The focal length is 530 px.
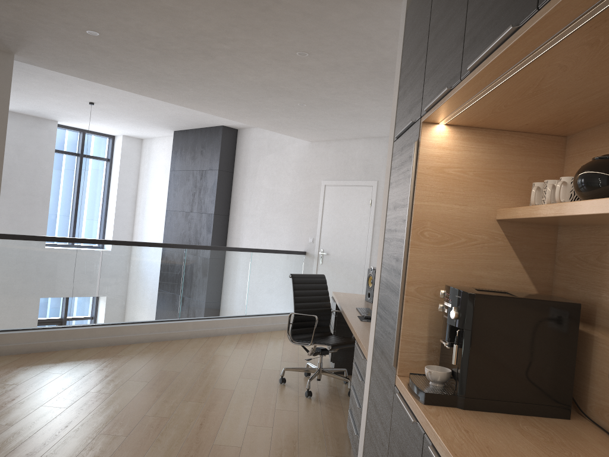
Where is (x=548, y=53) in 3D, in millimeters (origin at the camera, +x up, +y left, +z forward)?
(422, -590, 1274)

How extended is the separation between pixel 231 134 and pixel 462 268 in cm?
721

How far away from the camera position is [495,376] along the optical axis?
1.76 metres

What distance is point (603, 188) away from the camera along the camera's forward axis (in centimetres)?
148

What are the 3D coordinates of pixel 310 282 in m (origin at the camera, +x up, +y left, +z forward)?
(-0.51, -0.06, 4.93)

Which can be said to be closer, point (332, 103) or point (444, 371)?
point (444, 371)

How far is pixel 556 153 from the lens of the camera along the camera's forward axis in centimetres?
213

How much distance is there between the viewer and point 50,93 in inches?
297

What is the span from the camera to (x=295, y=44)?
373cm

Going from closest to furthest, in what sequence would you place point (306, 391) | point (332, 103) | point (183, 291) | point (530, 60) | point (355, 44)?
point (530, 60), point (355, 44), point (306, 391), point (332, 103), point (183, 291)

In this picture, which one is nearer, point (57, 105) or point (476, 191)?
point (476, 191)

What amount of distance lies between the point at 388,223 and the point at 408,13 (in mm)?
1068

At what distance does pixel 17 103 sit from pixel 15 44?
4816 mm

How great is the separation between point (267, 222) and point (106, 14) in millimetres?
4973

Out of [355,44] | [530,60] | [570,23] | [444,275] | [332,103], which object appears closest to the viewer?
[570,23]

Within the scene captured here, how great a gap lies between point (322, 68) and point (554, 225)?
2596mm

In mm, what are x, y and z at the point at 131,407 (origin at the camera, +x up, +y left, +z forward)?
(-1294, 1255, 3819)

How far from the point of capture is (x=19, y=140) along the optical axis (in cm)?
952

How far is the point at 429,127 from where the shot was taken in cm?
212

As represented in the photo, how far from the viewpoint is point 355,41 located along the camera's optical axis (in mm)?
3558

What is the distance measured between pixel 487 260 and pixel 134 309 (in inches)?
180

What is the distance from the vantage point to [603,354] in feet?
5.71

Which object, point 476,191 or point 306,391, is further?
point 306,391
